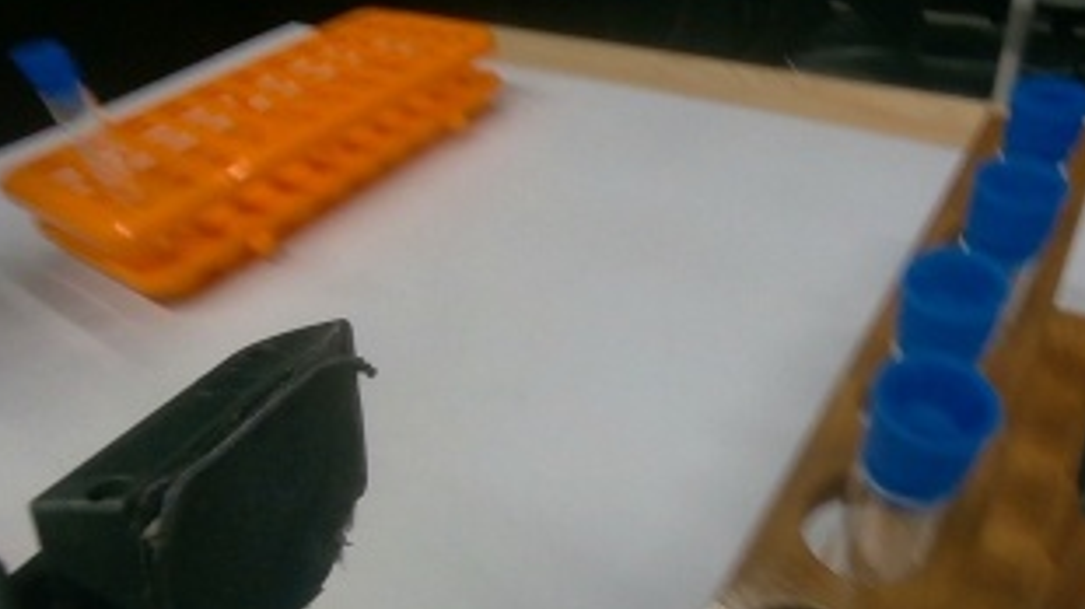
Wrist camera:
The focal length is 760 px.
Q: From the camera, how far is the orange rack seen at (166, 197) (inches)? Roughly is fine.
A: 13 in
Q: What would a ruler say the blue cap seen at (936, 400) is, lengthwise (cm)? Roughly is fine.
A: 2 cm
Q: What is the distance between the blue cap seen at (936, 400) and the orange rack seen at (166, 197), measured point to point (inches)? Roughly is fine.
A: 14 in
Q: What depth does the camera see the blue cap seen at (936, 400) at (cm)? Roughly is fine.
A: 10 cm
